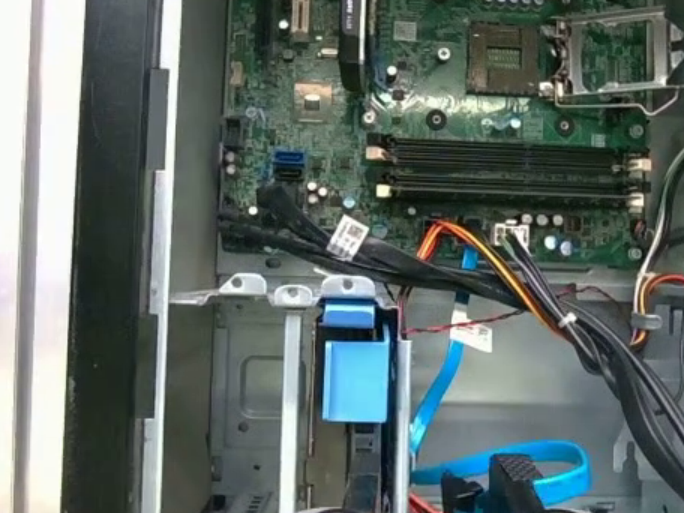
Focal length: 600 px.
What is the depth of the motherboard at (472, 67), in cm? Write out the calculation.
Real size ≈ 24.2 cm
Endpoints: (228, 54), (652, 77)
Apparent size = √((652 − 228)² + (77 − 54)²) = 425 px
Depth = focal length × real size ÷ apparent size = 600 × 24.2 ÷ 425 = 34.2 cm
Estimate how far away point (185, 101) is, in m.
0.253
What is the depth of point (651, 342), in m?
0.319
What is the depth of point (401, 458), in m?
0.204
